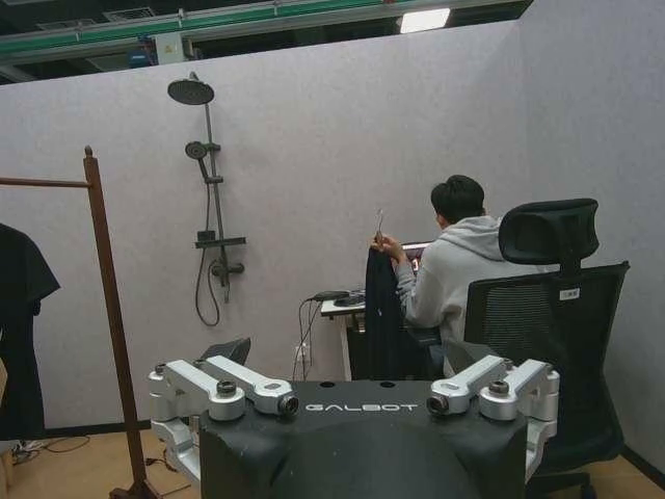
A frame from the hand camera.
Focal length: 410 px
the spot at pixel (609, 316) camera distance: 3.8 ft
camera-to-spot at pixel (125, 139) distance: 8.1 ft
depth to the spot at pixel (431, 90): 7.8 ft
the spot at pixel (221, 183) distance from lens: 8.0 ft
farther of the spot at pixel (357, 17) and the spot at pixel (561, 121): the spot at pixel (357, 17)
